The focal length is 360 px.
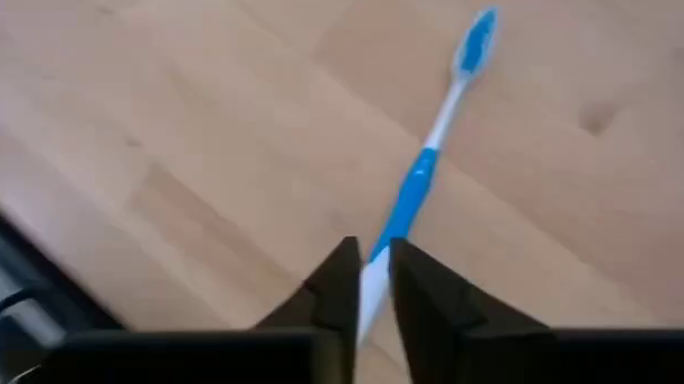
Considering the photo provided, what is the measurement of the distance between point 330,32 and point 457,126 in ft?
0.255

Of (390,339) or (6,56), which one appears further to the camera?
(6,56)

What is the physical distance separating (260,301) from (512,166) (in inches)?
5.67

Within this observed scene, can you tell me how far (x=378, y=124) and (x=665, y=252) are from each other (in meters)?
0.138

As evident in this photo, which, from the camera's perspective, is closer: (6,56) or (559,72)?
(559,72)

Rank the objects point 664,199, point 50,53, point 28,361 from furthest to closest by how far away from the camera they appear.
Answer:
point 50,53 → point 28,361 → point 664,199

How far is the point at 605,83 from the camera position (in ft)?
0.511

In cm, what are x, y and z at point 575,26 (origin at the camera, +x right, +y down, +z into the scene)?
(10.2, -7.3, 15.7)

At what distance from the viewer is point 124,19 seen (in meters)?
0.203

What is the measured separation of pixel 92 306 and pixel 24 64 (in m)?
0.152

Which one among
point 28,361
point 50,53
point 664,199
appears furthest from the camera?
point 50,53

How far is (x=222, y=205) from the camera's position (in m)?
0.197

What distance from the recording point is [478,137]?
16.8 centimetres

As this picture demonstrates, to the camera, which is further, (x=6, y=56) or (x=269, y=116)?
(x=6, y=56)

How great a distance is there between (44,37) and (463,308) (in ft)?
0.897

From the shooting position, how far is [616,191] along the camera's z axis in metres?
0.157

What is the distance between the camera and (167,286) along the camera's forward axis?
0.207 m

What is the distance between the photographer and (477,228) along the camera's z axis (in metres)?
0.170

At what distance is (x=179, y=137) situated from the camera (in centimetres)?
20.0

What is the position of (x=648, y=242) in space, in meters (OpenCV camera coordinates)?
(0.134, 0.022, 0.156)

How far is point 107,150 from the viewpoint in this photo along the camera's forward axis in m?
0.210

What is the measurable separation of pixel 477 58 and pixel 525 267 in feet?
0.325

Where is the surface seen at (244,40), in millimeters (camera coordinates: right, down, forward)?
(-51, -79, 189)
